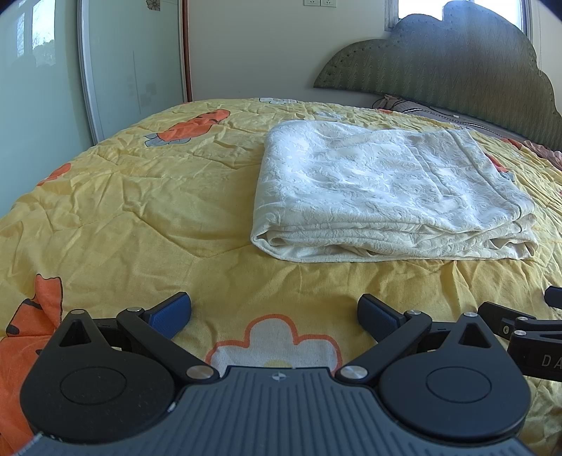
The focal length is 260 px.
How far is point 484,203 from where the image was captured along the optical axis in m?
0.193

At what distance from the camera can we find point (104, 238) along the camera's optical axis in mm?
186

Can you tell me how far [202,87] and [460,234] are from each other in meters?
1.575

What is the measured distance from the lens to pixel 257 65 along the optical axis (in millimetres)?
1229

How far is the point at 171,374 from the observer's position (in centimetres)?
6.1

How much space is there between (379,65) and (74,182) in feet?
4.715

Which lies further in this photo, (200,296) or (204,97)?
(204,97)

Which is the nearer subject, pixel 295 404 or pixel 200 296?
pixel 295 404

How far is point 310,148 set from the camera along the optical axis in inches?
10.27

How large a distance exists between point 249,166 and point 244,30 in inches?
52.45

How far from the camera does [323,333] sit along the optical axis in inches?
5.28

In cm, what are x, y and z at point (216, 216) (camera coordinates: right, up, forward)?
(-5.0, 1.5, 21.3)

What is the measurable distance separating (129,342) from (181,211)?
154mm

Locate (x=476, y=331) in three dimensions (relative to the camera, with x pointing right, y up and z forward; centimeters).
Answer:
(7.5, -3.6, 7.3)

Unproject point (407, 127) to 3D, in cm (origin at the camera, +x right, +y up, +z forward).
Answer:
(29.4, 24.4, 50.5)

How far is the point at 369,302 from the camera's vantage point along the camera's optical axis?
123mm

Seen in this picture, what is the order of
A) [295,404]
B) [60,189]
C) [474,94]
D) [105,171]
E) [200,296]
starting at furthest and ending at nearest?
[474,94] → [105,171] → [60,189] → [200,296] → [295,404]

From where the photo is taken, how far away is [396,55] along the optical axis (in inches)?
41.34

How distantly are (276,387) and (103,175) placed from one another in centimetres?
33.4

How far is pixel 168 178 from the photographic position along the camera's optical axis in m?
0.269

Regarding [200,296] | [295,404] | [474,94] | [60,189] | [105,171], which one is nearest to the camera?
[295,404]

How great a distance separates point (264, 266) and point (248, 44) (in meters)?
1.463

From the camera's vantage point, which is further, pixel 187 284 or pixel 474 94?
pixel 474 94
